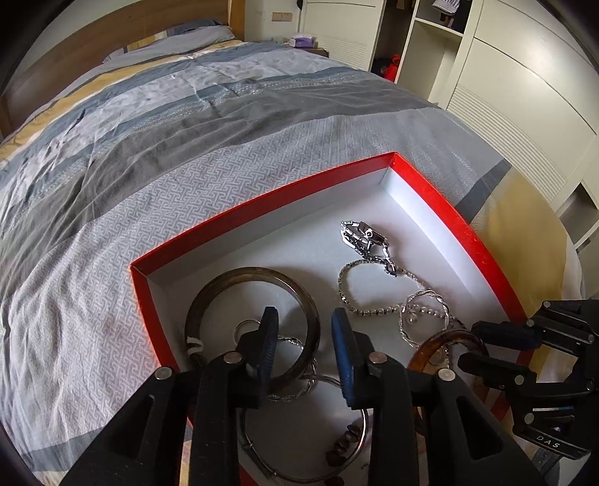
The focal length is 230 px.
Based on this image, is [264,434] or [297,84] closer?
[264,434]

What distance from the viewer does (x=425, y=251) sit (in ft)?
0.55

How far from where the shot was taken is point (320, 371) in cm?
11.9

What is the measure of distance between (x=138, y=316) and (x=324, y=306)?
123 millimetres

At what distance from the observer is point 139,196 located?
16.9 centimetres

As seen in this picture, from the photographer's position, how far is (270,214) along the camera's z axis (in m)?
0.14

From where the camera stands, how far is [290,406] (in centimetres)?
10.7

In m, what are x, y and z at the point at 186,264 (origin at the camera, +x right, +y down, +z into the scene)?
(-0.070, 0.006, 0.125)

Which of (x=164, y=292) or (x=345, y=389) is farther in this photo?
(x=164, y=292)

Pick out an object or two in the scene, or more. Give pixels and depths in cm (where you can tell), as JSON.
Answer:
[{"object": "silver watch", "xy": [361, 235], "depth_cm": 15.5}, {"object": "red box", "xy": [261, 199], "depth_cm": 12.9}, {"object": "dark olive bangle", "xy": [210, 295]}]

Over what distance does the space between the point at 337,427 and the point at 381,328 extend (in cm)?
6.8

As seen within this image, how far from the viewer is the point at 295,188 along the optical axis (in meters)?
0.14

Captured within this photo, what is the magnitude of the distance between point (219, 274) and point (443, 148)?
315 mm

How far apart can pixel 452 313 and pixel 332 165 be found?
162mm

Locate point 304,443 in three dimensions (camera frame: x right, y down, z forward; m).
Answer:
(0.000, 0.104, 0.096)

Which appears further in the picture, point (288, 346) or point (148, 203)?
point (148, 203)

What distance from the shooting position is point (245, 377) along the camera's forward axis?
0.07 meters

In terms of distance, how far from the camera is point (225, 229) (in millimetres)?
127
